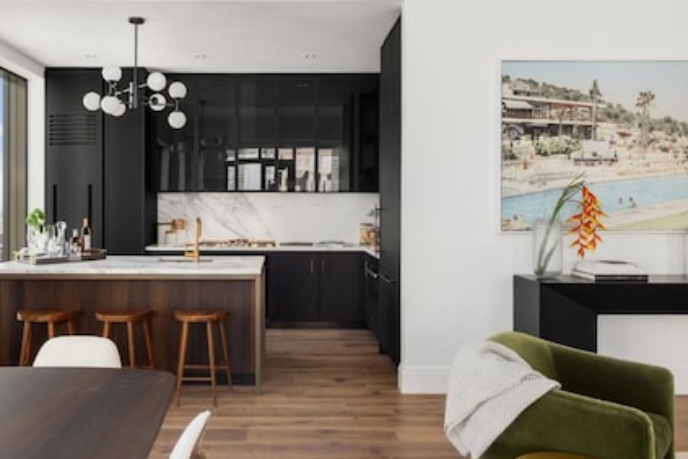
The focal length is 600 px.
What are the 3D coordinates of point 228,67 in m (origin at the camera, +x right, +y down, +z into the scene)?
(-1.21, -1.70, 6.19)

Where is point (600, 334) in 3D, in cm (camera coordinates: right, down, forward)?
(177, 73, 442)

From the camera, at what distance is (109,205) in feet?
20.1

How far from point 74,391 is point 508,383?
1.51 m

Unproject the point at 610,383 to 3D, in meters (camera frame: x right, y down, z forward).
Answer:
(1.14, 0.66, 2.76)

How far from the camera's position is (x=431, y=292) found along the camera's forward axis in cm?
430

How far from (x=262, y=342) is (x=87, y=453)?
311 centimetres

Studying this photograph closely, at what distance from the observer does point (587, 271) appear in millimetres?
4067

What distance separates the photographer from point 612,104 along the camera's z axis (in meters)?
4.32

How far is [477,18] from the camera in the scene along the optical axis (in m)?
4.25

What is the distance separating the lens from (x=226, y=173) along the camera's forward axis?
646 centimetres

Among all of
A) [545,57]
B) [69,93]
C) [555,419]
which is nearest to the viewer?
[555,419]

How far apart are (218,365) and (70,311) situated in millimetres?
1107

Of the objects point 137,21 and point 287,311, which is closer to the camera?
point 137,21

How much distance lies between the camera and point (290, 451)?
3.21m

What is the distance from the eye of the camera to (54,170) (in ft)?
19.8

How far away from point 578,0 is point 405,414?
3016 millimetres

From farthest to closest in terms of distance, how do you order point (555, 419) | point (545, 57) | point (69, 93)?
1. point (69, 93)
2. point (545, 57)
3. point (555, 419)

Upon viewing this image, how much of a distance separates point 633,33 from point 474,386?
124 inches

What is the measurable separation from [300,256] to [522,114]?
291cm

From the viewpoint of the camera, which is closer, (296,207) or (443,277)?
(443,277)

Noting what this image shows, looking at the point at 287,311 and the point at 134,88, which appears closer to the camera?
the point at 134,88

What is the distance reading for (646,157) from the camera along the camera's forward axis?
435 centimetres
